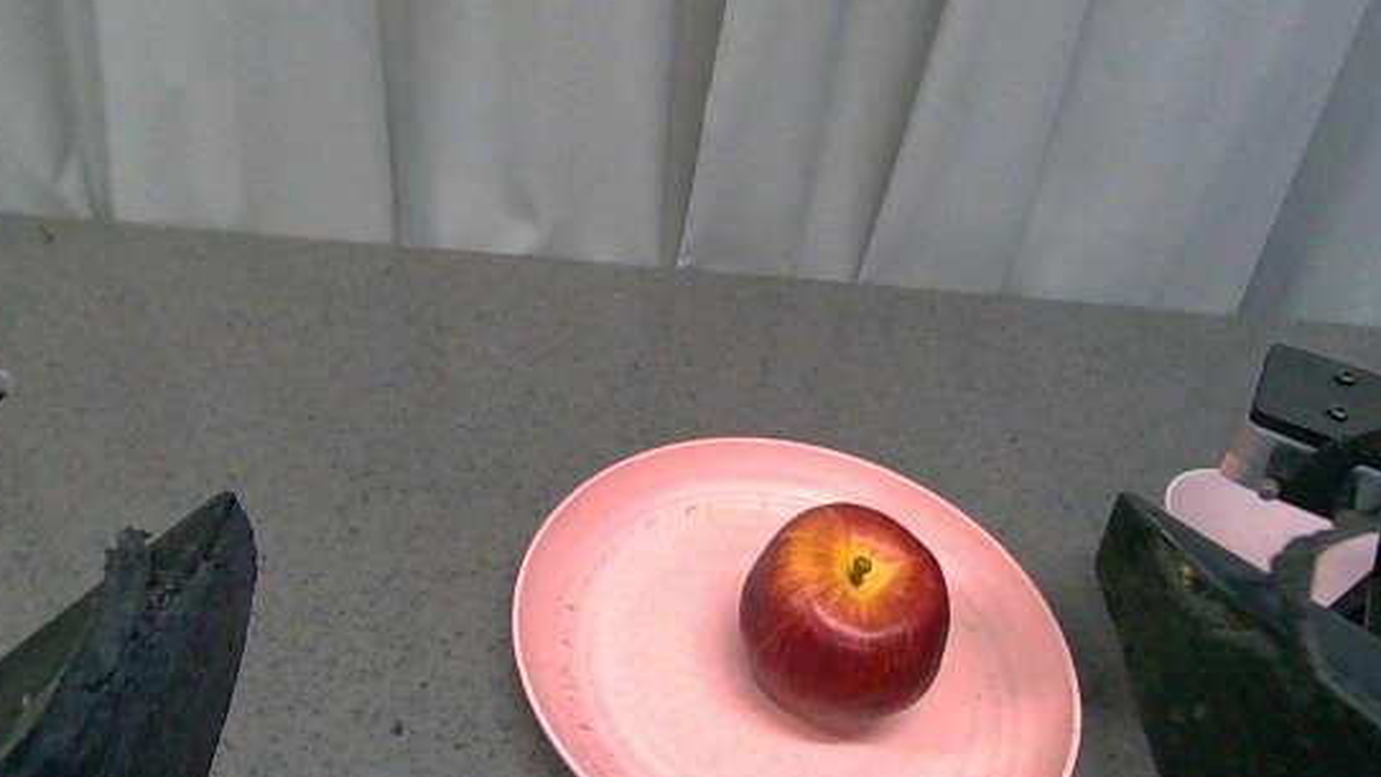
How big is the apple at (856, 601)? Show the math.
Physical span ≈ 8.3 cm
Edge pixels: (785, 708), (906, 528)
Span in pixels = √((906 − 785)² + (708 − 528)²) = 217 px
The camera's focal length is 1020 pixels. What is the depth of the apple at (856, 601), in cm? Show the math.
Distance = focal length × physical span ÷ span in pixels = 1020 × 8.3 ÷ 217 = 39.0 cm
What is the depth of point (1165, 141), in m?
0.64
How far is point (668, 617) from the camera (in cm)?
44.5
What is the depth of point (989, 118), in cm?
63.2
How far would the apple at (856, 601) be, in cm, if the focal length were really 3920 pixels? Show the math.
Distance = focal length × physical span ÷ span in pixels = 3920 × 8.3 ÷ 217 = 149.9 cm
